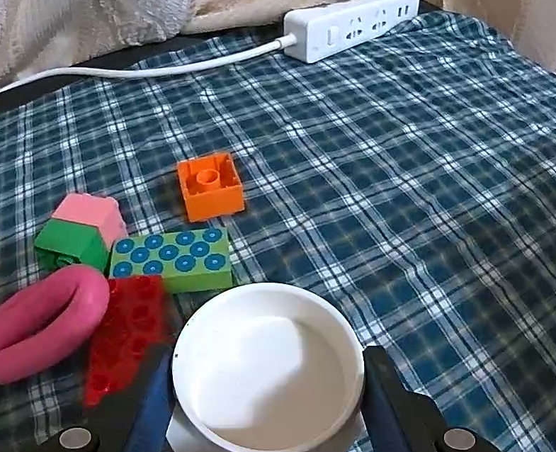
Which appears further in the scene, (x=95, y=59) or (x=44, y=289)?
(x=95, y=59)

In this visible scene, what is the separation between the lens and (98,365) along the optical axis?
0.161 metres

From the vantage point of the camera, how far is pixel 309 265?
219mm

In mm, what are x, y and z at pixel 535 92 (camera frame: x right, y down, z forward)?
(247, -129, 351)

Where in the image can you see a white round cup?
(268, 384)

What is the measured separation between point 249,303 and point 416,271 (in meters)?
0.122

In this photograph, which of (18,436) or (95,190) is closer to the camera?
(18,436)

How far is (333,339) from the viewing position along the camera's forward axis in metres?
0.119

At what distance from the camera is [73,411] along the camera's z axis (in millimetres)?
165

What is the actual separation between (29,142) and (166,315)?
8.58 inches

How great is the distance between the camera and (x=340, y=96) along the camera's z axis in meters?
0.332

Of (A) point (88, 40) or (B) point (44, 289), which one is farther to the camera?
(A) point (88, 40)

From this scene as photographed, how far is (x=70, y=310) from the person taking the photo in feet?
0.524

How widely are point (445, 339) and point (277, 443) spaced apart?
119mm

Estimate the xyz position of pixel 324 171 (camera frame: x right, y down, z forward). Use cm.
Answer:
(2.9, -3.4, 27.1)

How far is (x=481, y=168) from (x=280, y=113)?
14.9cm

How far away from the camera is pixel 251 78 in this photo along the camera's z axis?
0.355 meters

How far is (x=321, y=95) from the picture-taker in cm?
33.6
